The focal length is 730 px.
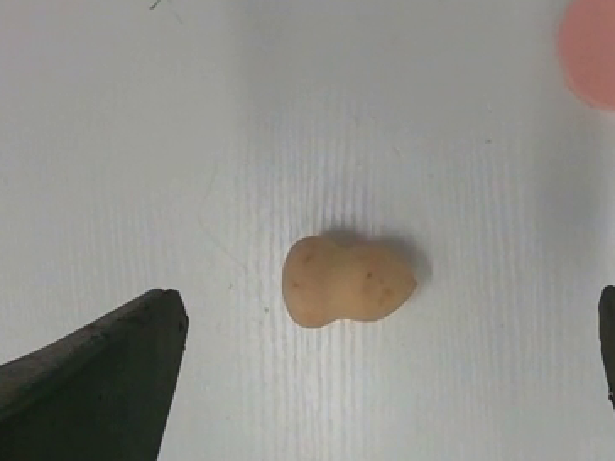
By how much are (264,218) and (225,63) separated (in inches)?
2.89

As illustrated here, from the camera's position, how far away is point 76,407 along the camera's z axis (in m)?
0.105

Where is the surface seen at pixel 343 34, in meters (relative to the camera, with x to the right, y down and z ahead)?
(0.017, -0.086, 0.321)

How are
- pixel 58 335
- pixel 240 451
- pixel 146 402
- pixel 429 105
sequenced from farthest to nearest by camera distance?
pixel 58 335 → pixel 240 451 → pixel 429 105 → pixel 146 402

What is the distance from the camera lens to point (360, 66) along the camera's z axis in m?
0.320

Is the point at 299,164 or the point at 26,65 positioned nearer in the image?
the point at 299,164

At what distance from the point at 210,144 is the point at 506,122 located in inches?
5.36

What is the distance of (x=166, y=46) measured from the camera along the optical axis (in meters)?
0.349

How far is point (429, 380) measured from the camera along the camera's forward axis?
12.81 inches

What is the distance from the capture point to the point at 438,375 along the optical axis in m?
0.324

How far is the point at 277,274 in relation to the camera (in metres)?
0.343

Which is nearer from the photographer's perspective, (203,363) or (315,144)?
(315,144)

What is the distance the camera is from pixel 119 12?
0.355 metres

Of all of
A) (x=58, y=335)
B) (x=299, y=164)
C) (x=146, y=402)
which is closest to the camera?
(x=146, y=402)

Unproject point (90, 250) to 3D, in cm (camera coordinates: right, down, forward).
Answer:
(-10.5, 1.0, 37.4)

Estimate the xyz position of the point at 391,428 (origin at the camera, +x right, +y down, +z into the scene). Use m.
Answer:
(0.039, 0.091, 0.334)

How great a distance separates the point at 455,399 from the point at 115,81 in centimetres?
21.8

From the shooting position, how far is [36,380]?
0.100m

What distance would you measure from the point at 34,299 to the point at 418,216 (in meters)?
0.202

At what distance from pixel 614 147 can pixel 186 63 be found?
0.641ft

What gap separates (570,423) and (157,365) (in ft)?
0.750

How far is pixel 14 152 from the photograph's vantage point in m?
0.381

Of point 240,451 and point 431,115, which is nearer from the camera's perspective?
point 431,115
